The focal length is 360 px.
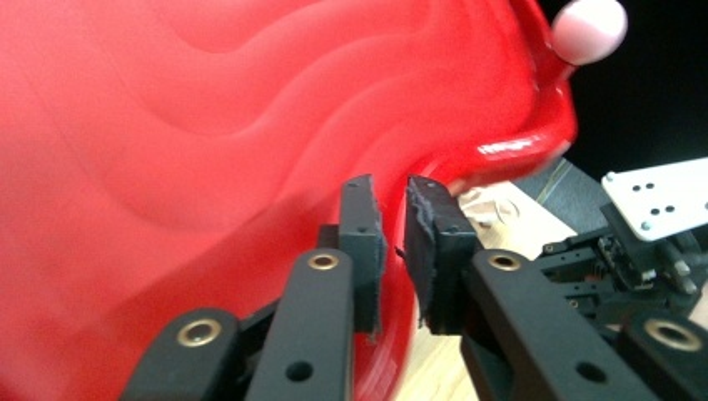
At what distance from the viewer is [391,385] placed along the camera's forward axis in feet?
0.388

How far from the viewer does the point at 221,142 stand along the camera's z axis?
0.115 metres

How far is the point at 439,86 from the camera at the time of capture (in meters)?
0.169

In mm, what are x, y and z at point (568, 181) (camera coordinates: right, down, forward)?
(929, -84, 1563)

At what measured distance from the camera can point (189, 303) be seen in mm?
109

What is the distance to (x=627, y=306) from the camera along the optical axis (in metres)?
0.235

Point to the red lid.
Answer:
(169, 167)

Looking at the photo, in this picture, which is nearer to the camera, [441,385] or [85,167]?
[85,167]

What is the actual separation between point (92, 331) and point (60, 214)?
0.032 metres

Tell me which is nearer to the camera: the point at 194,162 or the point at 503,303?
the point at 503,303

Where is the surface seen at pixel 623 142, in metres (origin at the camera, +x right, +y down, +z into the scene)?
(0.878, -0.189, 1.171)

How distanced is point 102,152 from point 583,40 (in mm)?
208

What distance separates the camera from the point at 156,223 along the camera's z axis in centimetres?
10.4

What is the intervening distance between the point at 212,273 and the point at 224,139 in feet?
0.139

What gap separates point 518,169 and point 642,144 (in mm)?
1287

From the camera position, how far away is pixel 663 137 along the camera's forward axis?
1076 millimetres

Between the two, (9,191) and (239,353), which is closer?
(239,353)

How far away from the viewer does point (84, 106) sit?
0.095 metres
